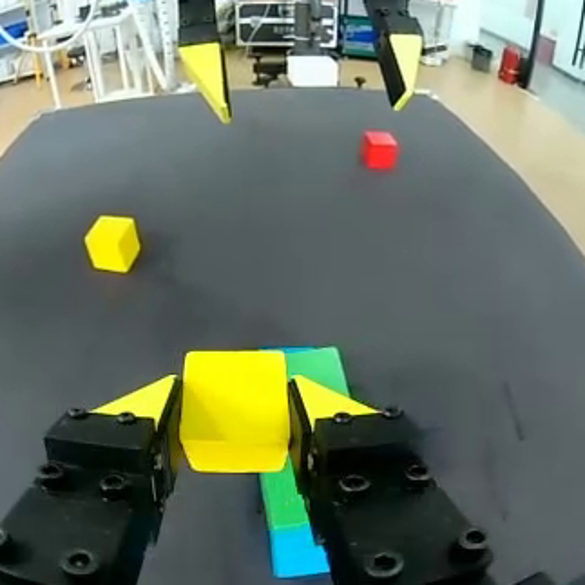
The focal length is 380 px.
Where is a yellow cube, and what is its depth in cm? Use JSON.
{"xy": [111, 241], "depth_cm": 26.8}
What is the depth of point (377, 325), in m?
0.242
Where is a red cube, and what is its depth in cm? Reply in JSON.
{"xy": [379, 147], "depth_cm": 37.6}
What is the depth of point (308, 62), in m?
2.211
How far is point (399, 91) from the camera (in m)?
0.171
